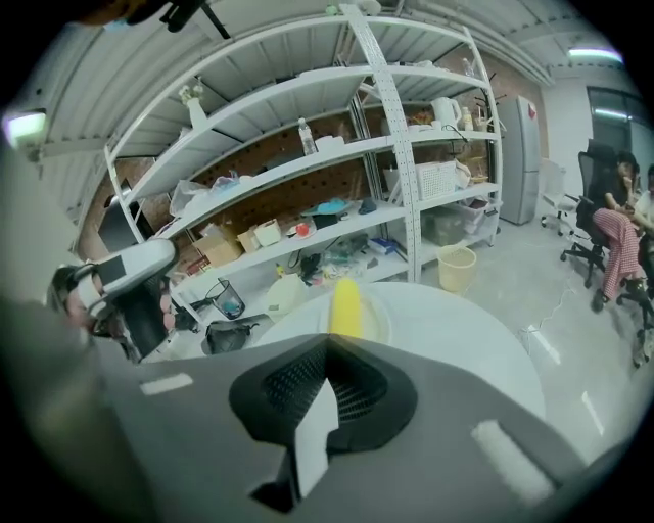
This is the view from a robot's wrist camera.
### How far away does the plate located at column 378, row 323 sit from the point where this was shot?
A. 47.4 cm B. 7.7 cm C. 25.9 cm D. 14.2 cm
C.

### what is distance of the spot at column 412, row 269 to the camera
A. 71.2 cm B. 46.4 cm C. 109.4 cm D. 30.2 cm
C.

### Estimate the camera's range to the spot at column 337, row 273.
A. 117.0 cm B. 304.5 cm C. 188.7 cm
A.

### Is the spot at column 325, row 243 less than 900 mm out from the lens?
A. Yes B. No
B.

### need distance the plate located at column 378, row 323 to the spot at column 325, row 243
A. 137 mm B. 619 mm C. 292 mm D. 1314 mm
D.

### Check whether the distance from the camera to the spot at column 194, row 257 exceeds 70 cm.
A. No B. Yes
B.

